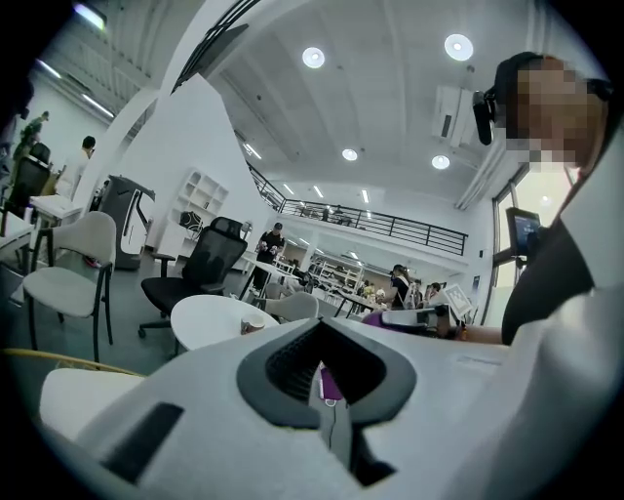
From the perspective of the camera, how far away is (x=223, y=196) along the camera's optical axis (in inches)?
123.55

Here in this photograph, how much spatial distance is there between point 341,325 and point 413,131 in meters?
5.254

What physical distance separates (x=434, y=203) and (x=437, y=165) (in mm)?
1426

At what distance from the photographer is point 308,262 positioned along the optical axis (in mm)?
5845

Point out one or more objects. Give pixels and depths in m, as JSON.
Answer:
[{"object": "mug", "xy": [252, 323], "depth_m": 0.549}]

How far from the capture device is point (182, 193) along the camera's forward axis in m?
2.289

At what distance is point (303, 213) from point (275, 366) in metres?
6.405

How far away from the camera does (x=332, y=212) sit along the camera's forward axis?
5.816 m

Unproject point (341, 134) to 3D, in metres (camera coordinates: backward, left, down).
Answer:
(-4.246, -0.864, -3.858)

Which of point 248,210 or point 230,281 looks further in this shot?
point 248,210

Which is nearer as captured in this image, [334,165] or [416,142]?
[416,142]

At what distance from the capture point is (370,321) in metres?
0.232

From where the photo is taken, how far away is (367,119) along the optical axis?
340.7cm

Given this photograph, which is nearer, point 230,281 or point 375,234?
point 230,281

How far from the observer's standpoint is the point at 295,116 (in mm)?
4044

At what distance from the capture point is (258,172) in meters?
5.443

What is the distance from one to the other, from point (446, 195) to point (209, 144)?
6.995 metres

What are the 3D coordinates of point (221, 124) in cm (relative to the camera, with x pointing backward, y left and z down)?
(-239.8, 213.1, -278.3)
